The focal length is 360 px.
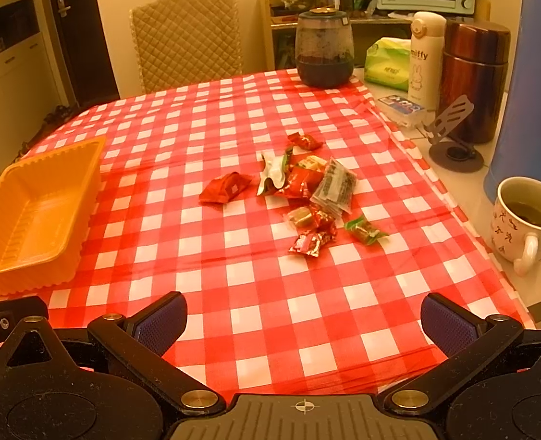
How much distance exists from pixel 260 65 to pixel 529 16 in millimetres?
1397

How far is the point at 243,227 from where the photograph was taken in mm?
424

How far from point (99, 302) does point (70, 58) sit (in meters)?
3.43

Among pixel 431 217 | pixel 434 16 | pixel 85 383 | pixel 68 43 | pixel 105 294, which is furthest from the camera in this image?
pixel 68 43

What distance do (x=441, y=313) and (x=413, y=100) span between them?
0.61 meters

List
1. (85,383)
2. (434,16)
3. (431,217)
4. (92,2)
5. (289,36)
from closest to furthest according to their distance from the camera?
(85,383) → (431,217) → (434,16) → (289,36) → (92,2)

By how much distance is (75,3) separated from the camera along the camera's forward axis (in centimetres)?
248.4

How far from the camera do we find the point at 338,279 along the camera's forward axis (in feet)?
1.15

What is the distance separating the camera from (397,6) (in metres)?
1.14

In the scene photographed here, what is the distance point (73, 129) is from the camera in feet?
2.46

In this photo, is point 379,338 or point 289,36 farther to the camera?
point 289,36

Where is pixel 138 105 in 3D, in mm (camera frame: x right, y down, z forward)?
(-320, -269, 785)

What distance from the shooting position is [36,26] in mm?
2389

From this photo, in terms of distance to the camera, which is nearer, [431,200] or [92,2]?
[431,200]

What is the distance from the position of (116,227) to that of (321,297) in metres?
0.29

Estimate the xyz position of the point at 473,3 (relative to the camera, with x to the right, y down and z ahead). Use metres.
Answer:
(0.818, -0.895, 1.104)

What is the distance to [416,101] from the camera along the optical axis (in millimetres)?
618

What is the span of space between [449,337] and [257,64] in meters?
1.62

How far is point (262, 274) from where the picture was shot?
0.37m

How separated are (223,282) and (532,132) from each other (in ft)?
1.24

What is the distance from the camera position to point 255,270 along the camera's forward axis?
371 millimetres

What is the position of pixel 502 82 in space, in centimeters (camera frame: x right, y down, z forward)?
(35.9, -21.5, 44.6)

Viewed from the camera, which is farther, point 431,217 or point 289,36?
point 289,36
